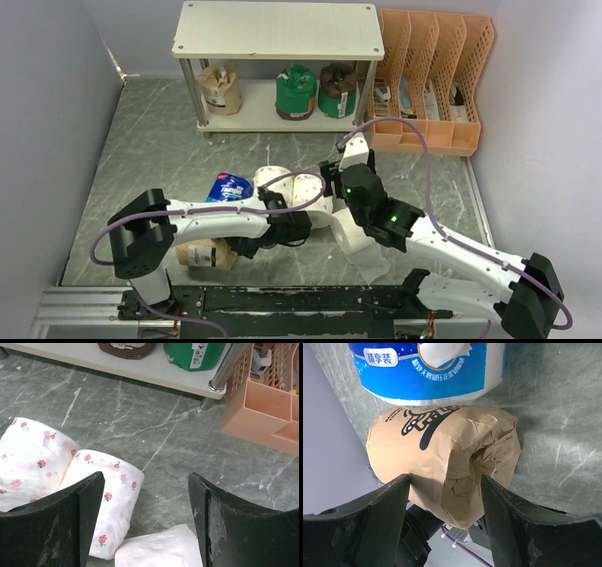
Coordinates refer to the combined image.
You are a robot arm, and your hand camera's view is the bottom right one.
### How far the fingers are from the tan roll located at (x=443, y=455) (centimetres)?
3.6 cm

